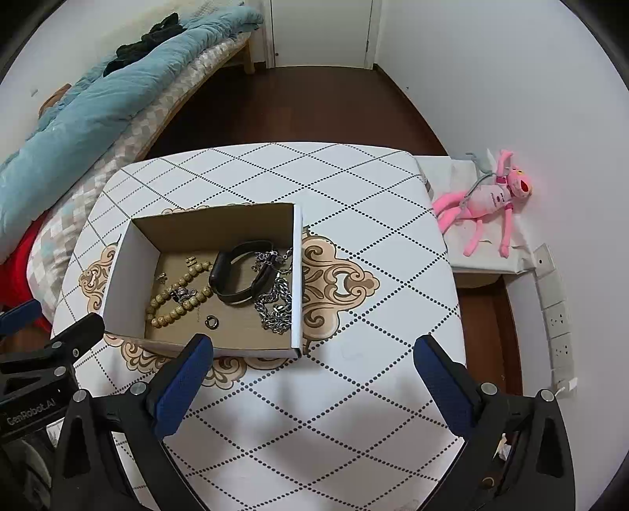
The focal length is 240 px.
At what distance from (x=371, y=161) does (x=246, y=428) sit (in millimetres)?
366

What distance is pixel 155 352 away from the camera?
0.203 meters

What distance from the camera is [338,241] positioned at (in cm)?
26.4

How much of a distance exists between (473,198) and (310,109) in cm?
103.2

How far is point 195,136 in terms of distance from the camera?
1.062 metres

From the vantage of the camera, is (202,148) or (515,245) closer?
(515,245)

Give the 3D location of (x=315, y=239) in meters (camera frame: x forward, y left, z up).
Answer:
(0.264, -0.003, 0.030)

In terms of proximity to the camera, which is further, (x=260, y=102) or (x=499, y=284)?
(x=260, y=102)

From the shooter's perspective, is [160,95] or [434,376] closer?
[434,376]

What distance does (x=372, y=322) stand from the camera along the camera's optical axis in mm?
225

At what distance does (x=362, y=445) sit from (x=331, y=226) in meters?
0.231

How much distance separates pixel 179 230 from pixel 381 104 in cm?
152.7

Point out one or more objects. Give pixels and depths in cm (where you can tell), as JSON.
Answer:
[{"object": "pink plush toy", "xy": [484, 200], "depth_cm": 55.4}, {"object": "black band", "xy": [236, 274]}, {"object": "wooden bead bracelet", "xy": [177, 299]}, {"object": "table", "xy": [374, 235], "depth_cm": 26.8}, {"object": "silver chain", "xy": [277, 307]}, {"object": "small ring", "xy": [212, 322]}]

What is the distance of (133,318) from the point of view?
0.190m

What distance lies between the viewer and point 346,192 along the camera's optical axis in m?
0.296

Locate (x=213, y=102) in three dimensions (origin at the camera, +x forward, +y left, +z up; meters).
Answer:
(1.251, 0.664, 1.109)

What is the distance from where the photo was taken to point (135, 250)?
0.655 feet

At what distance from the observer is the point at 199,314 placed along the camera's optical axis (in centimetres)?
22.2
